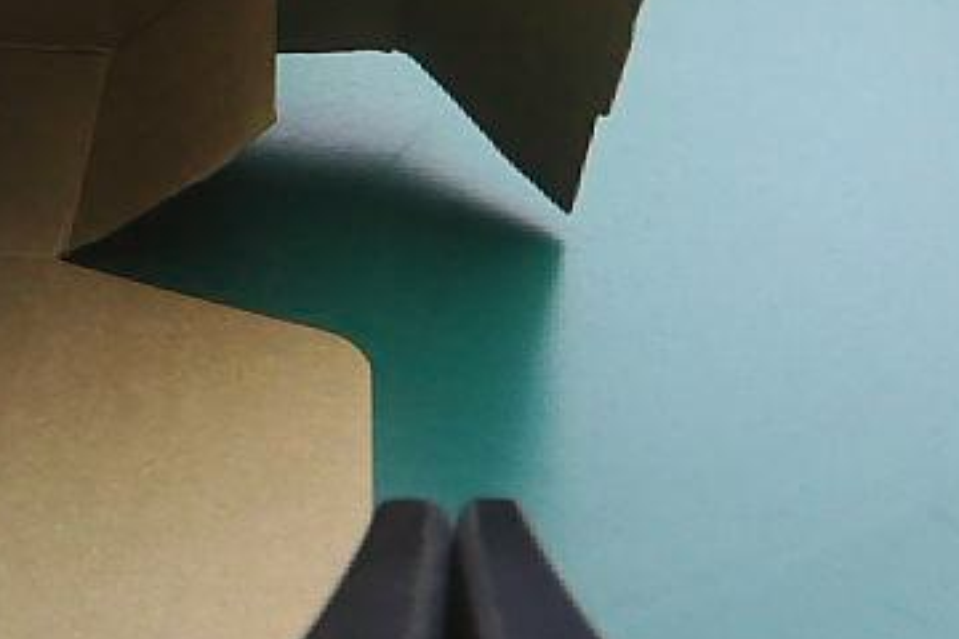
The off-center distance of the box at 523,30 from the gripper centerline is 2 cm to the right.
